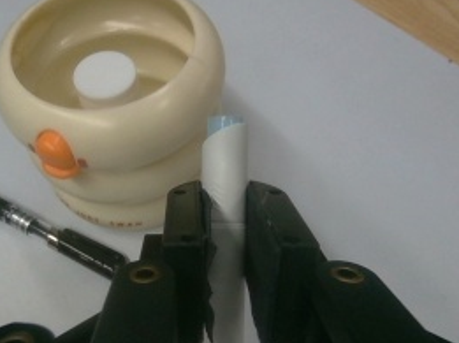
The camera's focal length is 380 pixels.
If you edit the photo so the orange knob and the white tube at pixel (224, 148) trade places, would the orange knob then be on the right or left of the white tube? right
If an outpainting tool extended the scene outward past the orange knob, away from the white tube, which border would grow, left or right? left
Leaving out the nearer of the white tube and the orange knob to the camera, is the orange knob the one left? yes
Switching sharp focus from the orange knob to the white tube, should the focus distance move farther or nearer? nearer
